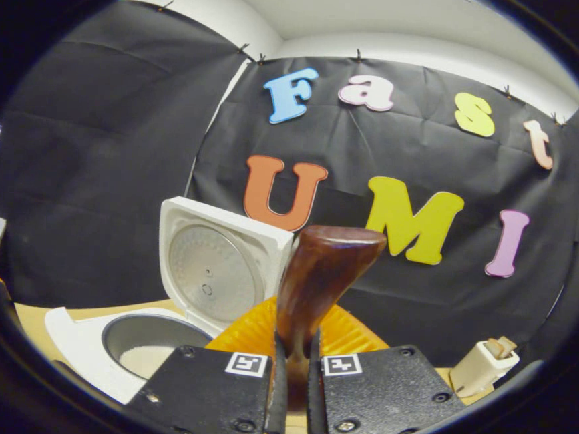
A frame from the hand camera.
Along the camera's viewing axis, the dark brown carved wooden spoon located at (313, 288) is 7.4 cm out.
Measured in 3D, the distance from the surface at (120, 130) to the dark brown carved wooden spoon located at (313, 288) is 108.8 cm.
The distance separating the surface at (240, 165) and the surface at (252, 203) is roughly 19.2 cm.
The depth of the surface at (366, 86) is 73.5 cm.
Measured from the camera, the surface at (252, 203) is 79.0 cm away.
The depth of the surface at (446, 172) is 62.5 cm.
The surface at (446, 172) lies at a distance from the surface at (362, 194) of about 35.1 cm.
